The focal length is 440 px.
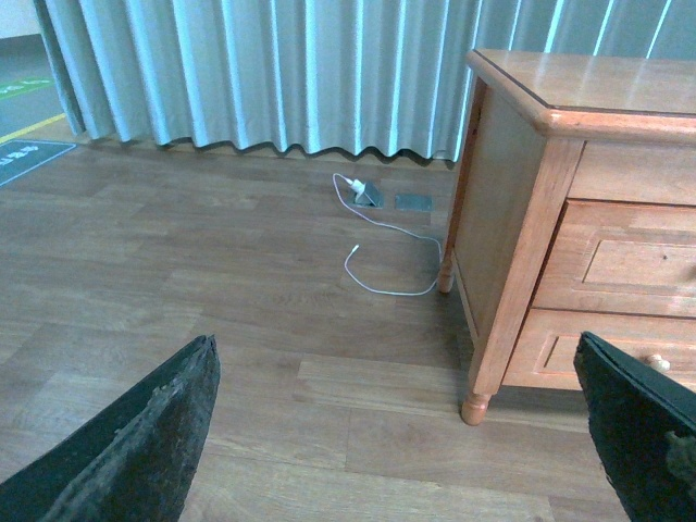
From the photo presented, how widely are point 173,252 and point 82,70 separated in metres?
0.983

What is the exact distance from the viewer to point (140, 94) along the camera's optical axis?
1666 mm

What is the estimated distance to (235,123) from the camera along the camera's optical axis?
5.438 ft

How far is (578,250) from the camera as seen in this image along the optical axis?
1.615 ft

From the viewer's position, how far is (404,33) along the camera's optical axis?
4.806 ft

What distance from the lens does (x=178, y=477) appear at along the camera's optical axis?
0.085m

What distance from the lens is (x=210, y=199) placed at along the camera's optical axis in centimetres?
139.4

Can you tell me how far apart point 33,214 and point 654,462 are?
1.560 meters

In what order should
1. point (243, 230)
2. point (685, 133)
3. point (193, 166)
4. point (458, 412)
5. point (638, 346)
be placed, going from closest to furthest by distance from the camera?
1. point (685, 133)
2. point (638, 346)
3. point (458, 412)
4. point (243, 230)
5. point (193, 166)

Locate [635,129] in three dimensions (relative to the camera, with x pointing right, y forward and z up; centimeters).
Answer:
(26.8, 40.0, 12.8)

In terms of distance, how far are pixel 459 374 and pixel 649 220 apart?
44.1 centimetres

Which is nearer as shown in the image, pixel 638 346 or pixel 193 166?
pixel 638 346

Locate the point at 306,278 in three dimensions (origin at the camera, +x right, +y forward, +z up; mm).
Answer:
(-100, 1048, -28)

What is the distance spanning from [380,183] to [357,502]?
1128mm

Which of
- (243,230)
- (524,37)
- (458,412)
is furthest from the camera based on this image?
(524,37)

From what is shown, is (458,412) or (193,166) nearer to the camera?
(458,412)

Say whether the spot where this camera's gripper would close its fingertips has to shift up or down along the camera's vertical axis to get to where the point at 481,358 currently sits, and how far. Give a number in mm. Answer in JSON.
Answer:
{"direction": "down", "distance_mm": 109}

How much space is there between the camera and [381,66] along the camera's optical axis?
1.546m

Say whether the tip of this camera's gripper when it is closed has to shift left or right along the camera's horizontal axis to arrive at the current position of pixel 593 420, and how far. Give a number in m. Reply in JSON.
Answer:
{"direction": "right", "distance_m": 0.043}

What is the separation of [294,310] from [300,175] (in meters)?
0.750

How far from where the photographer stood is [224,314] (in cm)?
93.3

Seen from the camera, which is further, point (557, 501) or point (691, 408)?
point (557, 501)

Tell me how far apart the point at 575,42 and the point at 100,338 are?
1624 mm

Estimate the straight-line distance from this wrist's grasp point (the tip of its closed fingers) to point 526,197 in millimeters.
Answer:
421

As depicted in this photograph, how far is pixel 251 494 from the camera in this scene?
2.006 feet

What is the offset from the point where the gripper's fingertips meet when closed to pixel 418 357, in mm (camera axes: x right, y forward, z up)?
(128, 744, -154)

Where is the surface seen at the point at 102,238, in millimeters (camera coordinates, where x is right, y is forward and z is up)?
(-664, 1168, 77)
